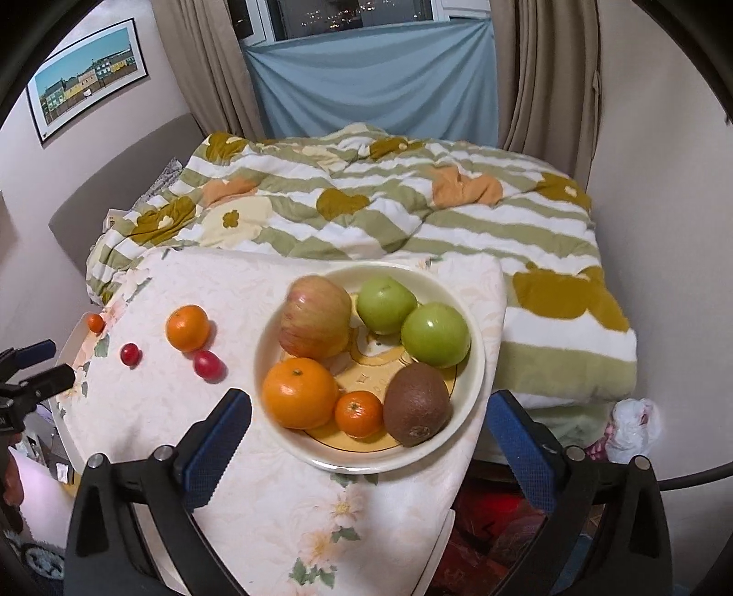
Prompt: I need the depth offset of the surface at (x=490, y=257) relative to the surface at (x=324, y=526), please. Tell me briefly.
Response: In this image, the surface at (x=490, y=257) is behind the surface at (x=324, y=526) by roughly 4.9 inches.

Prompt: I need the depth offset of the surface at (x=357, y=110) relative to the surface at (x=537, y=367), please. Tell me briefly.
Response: In this image, the surface at (x=357, y=110) is behind the surface at (x=537, y=367) by roughly 33.5 inches.

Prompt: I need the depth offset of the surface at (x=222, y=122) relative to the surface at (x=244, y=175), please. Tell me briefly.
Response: In this image, the surface at (x=222, y=122) is behind the surface at (x=244, y=175) by roughly 12.8 inches.

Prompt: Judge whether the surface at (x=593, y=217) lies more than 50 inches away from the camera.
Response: No

